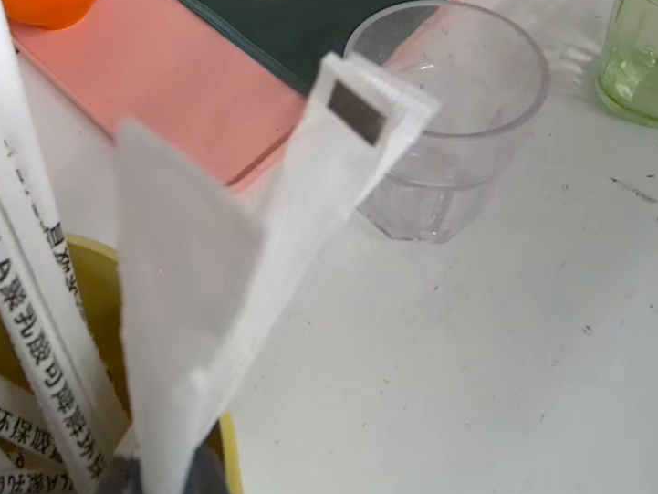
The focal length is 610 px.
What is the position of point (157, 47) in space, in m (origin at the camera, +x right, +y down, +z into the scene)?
(-0.119, -0.131, 0.409)

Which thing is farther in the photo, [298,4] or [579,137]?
[298,4]

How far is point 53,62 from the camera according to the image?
0.396 m

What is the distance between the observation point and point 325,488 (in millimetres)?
284

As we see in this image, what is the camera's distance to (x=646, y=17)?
33.9 centimetres

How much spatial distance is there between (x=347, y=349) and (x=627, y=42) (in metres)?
0.210

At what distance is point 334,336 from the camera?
31.7cm

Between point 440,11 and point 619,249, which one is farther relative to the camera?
point 619,249

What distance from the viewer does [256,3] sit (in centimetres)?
43.0

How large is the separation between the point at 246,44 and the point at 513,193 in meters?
0.183

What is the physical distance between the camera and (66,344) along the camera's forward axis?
143 mm

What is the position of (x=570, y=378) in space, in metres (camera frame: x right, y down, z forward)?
(0.098, 0.049, 0.317)

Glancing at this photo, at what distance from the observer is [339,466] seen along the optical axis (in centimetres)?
28.8

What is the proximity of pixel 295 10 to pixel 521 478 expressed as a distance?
0.288 meters

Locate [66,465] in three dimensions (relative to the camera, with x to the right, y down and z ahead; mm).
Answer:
(-67, 52, 156)

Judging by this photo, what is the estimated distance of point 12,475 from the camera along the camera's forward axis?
0.160 meters

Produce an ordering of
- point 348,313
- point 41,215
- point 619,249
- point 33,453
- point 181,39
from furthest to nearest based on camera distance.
point 181,39
point 619,249
point 348,313
point 33,453
point 41,215

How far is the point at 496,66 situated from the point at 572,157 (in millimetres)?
89

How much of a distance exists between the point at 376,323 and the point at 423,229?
0.050 m

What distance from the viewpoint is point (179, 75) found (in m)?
0.396

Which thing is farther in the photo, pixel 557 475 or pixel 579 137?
pixel 579 137

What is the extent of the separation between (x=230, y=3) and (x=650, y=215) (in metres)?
0.275

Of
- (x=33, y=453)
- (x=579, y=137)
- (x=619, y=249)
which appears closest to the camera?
(x=33, y=453)
